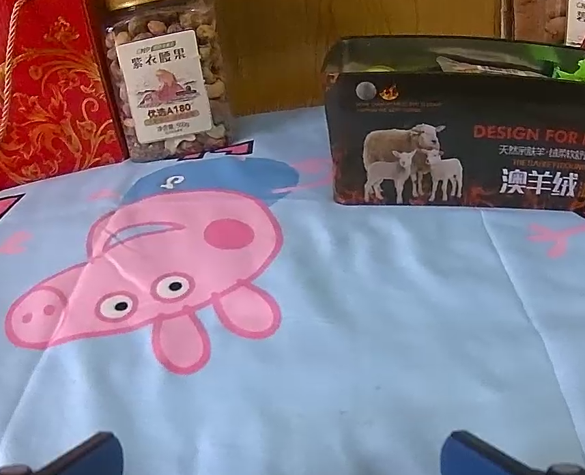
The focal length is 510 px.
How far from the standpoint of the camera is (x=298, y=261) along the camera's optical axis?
26.1 cm

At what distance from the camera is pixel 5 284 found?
0.921 feet

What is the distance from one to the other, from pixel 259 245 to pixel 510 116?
0.514 ft

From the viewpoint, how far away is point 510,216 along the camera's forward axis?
0.278 metres

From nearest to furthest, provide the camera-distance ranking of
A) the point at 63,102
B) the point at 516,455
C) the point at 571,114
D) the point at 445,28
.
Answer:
the point at 516,455
the point at 571,114
the point at 63,102
the point at 445,28

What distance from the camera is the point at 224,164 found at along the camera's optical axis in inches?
14.81

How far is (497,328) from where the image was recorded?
0.679ft

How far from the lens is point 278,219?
0.979ft

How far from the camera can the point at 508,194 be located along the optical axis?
28.2 cm

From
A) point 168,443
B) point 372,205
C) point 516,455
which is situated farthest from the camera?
point 372,205

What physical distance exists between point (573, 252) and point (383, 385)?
0.139 metres

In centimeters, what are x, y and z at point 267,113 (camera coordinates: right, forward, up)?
(-2.3, 47.2, 11.8)

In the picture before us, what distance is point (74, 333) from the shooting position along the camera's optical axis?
0.236 metres

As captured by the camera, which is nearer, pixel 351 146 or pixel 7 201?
pixel 351 146

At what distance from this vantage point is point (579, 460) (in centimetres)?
15.0

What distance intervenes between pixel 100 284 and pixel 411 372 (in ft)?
0.566

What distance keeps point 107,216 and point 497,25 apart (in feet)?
1.414

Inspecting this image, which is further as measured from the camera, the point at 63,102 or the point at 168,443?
the point at 63,102

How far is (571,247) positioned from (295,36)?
0.354 m

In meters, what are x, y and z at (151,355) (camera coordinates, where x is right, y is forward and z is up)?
(-0.063, 0.217, -0.052)

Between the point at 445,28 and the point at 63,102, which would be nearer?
the point at 63,102

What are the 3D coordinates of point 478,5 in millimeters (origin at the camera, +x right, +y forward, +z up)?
(191, 470, 249)

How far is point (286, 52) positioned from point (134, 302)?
345mm
